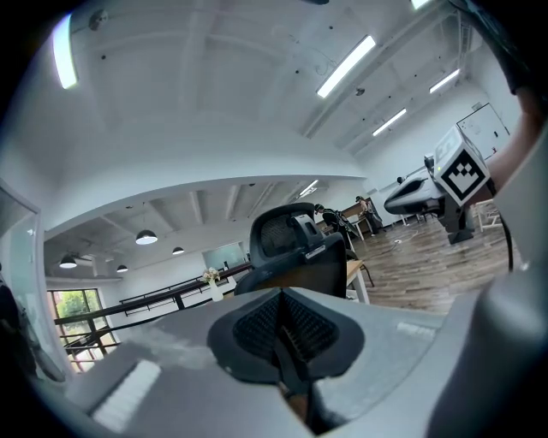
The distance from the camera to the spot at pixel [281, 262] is 0.377 m.
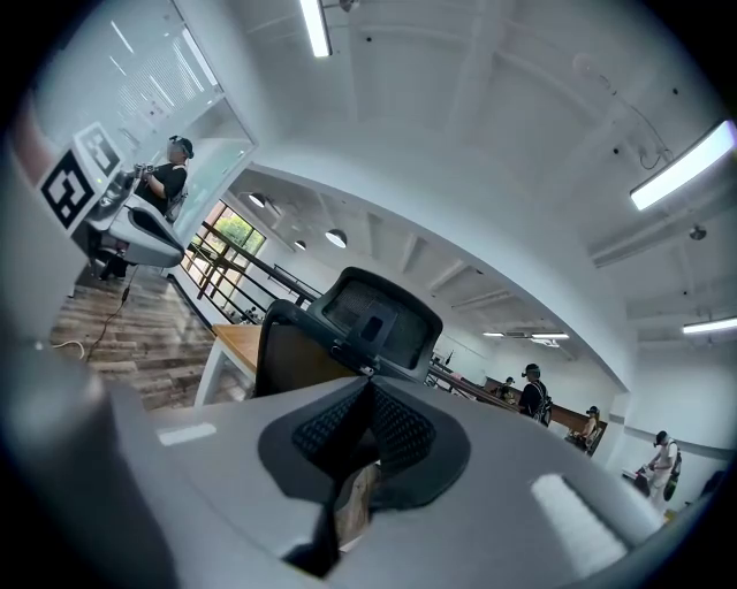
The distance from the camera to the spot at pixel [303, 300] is 1.708 m.
